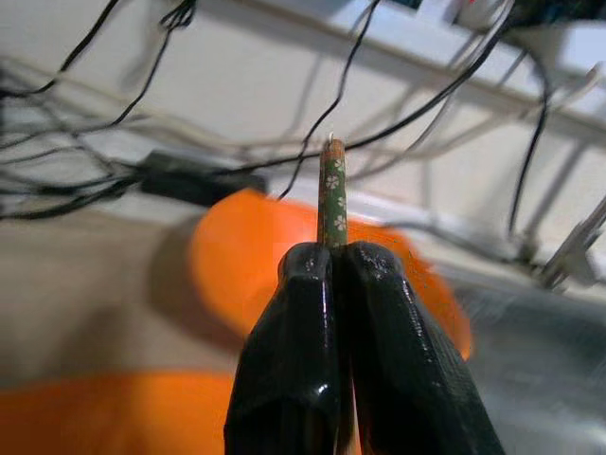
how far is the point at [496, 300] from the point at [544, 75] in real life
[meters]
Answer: Approximately 0.261 meters.
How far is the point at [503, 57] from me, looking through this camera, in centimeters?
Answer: It's about 40.7 centimeters away.
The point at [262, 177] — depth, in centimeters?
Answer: Its depth is about 44.9 centimeters.
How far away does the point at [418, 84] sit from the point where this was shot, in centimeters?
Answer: Around 43.9 centimeters.
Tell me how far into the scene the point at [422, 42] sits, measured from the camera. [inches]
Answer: 15.7 inches.
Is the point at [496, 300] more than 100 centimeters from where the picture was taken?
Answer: no
